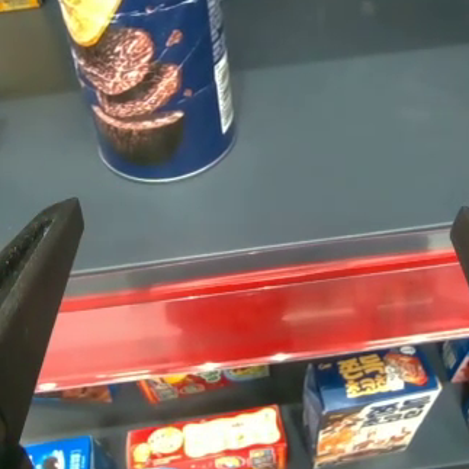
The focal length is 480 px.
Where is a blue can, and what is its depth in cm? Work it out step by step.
Location: (158, 82)
Opposite edges: (80, 82), (230, 76)
Span in the image = sqrt((230 - 80)^2 + (82 - 76)^2) = 150 px
True span ≈ 6.1 cm
Distance from the camera = focal length * true span / span in the image = 480 * 6.1 / 150 = 19.5 cm
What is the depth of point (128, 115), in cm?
19.0
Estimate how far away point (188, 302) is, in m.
0.183
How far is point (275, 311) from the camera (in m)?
0.187
